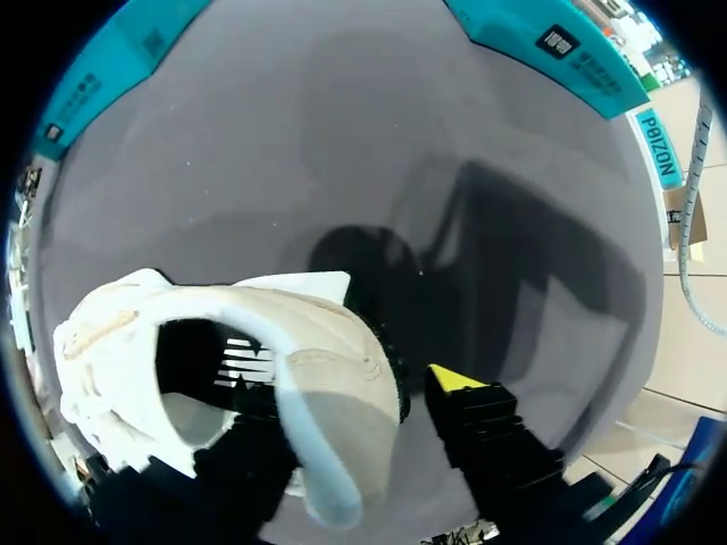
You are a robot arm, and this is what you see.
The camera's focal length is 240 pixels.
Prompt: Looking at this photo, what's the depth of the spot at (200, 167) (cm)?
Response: 12.8 cm

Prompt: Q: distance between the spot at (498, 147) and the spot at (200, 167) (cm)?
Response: 24.5 cm

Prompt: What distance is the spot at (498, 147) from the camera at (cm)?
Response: 16.8 cm

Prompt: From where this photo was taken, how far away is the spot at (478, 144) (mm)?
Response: 165 mm

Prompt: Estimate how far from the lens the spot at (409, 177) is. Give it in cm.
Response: 15.5 cm

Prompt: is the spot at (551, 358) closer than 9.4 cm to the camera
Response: no

